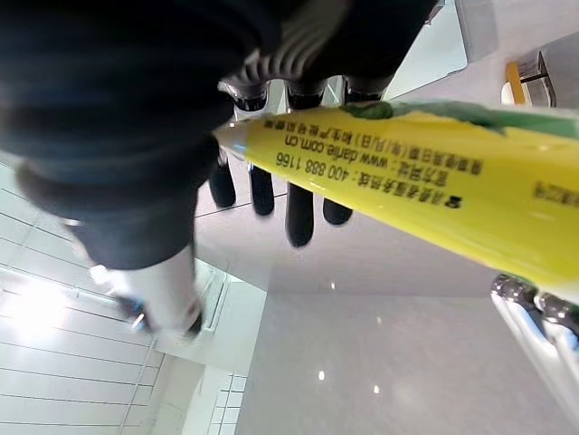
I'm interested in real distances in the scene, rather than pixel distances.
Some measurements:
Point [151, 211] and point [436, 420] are 1638 mm apart.
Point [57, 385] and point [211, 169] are 2543 mm apart.
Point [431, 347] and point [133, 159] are 1661 mm apart.
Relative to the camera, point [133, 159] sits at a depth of 66 mm.
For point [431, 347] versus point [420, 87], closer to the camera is point [420, 87].
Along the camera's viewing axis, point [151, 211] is 97 mm out.
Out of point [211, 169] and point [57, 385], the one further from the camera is point [57, 385].
